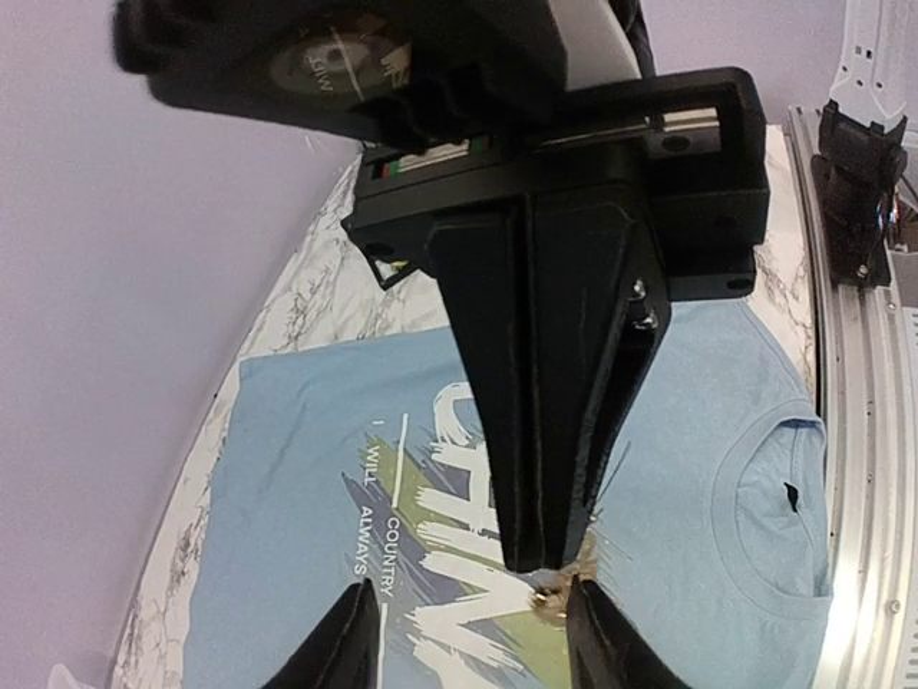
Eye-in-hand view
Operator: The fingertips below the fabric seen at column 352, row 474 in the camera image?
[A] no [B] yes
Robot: B
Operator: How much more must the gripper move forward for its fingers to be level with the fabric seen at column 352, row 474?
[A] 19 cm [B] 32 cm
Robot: B
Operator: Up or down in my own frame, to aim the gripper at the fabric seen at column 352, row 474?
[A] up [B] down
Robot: B
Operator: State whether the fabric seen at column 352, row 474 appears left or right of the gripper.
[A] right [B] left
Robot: B
